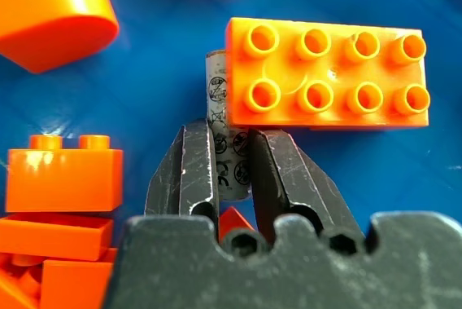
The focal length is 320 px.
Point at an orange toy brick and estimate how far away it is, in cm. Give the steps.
Location: (306, 74)
Endpoints: (227, 71), (425, 77)
Span in pixels = √((425 − 227)² + (77 − 71)²) = 198 px
Physical span ≈ 6.2 cm
Distance = focal length × physical span ÷ span in pixels = 320 × 6.2 ÷ 198 = 10.0 cm
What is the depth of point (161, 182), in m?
0.071
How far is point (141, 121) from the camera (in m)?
0.121
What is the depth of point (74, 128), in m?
0.118
